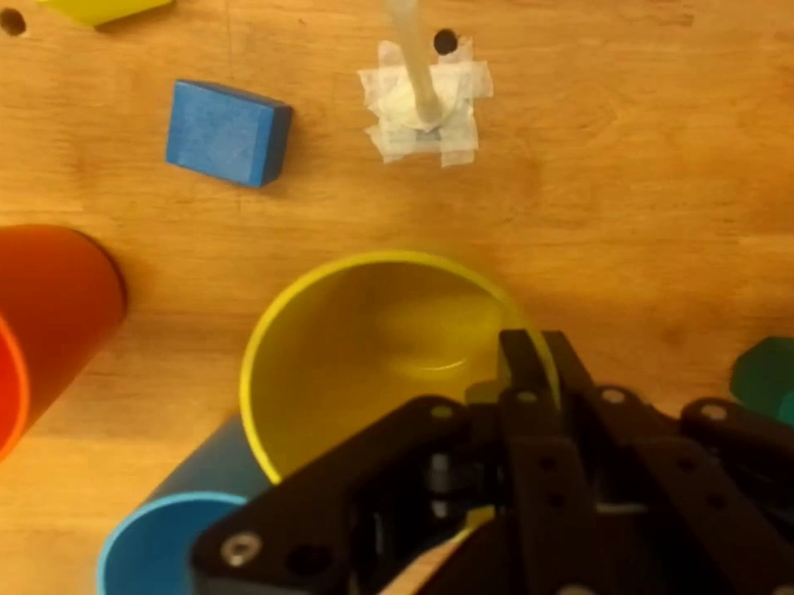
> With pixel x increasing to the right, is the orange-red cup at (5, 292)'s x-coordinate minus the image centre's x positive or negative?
Negative.
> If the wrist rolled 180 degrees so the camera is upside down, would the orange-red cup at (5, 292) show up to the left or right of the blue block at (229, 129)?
Right.
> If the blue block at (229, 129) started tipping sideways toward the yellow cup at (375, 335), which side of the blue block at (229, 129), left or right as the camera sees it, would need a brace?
Right.
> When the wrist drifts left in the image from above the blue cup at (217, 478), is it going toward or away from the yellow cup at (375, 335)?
Away from.
